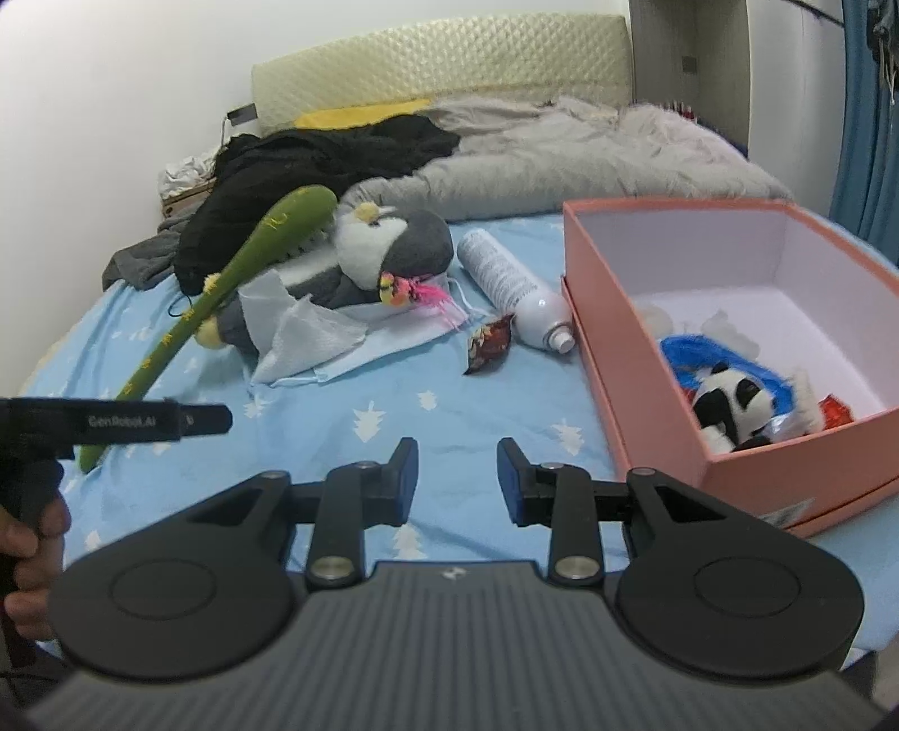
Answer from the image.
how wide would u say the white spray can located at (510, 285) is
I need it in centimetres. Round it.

5 cm

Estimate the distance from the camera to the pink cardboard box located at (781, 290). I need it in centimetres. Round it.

42 cm

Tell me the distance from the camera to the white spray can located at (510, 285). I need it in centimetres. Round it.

42 cm

